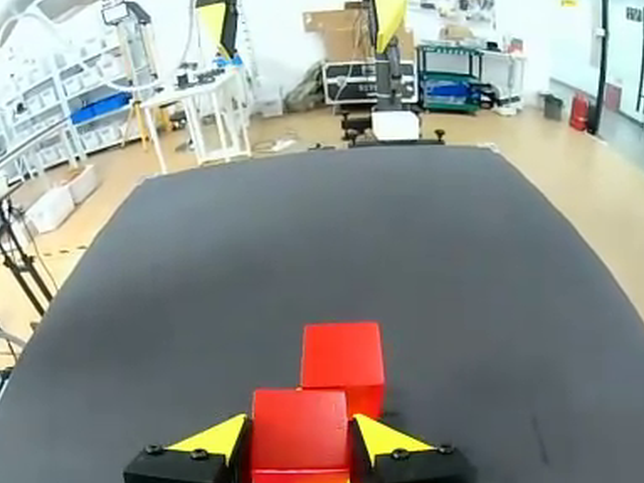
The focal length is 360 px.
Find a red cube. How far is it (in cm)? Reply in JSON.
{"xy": [342, 352], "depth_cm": 13.3}
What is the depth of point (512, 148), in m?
2.502
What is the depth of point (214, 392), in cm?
26.0
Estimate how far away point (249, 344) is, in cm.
29.4
